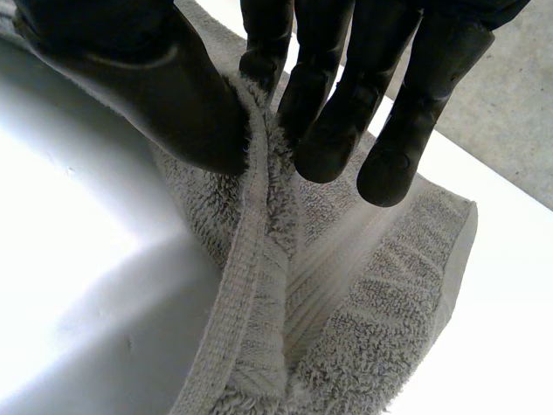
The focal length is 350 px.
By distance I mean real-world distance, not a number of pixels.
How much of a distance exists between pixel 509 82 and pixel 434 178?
0.21 metres

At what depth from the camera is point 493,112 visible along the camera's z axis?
0.58m

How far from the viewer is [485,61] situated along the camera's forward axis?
56.2 centimetres

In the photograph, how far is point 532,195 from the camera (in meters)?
0.59

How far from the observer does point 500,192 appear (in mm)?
564

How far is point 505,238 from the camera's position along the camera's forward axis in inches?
18.90

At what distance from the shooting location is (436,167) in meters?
0.55

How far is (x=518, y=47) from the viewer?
0.53m

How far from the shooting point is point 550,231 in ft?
1.75

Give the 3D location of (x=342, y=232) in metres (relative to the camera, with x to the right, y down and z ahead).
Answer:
(0.046, 0.018, 0.242)

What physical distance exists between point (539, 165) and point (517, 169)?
0.03 metres

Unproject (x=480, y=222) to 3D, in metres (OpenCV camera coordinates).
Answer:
(0.289, 0.021, 0.486)

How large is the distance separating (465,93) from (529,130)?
118 mm

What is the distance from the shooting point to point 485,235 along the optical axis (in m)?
0.47

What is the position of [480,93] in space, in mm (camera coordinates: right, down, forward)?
(347, -193, 580)

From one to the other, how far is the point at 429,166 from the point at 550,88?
22.1 cm
